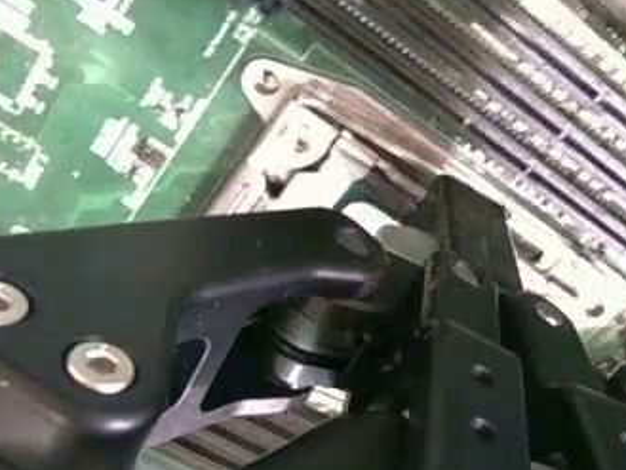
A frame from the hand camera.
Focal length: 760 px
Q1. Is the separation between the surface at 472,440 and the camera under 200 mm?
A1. Yes.

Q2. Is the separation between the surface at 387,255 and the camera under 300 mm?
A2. Yes.

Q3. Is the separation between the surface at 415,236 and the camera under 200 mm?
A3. Yes.

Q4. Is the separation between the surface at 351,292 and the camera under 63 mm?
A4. No.

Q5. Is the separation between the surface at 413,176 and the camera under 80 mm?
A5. No.

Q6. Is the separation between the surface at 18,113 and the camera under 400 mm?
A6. Yes.

